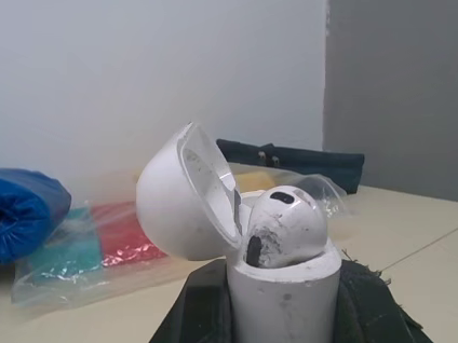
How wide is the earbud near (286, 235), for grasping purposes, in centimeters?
Roughly 1.4 centimeters.

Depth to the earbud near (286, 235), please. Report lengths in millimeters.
That's 71 millimeters.

